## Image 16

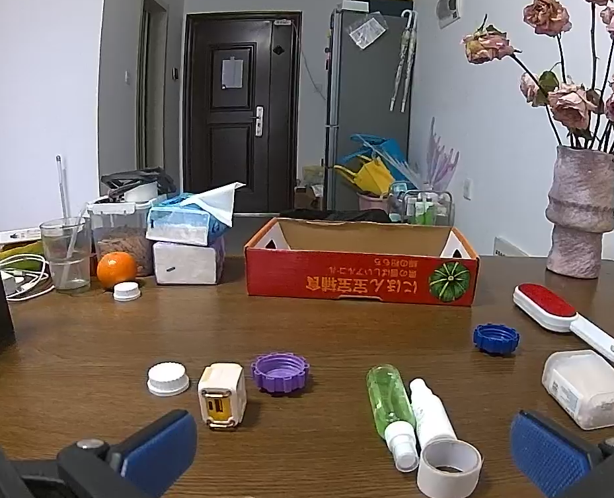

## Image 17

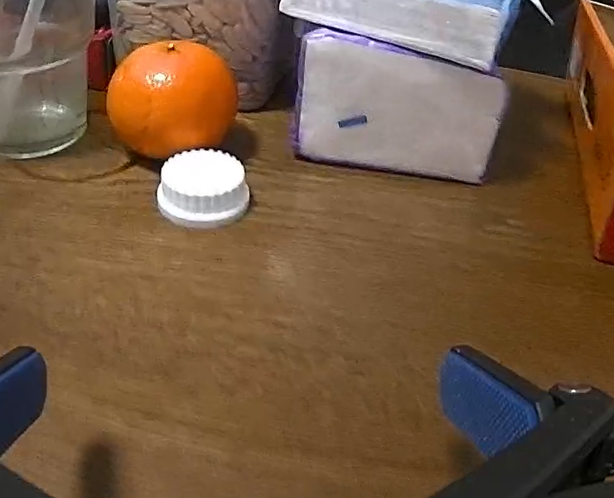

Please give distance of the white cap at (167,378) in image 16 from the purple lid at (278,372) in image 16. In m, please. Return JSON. {"value_m": 0.110}
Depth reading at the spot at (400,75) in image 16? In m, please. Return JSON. {"value_m": 3.243}
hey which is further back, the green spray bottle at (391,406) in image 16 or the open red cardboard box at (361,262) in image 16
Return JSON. {"value": "open red cardboard box"}
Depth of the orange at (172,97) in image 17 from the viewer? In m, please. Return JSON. {"value_m": 0.274}
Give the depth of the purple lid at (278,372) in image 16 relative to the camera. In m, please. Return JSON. {"value_m": 0.476}
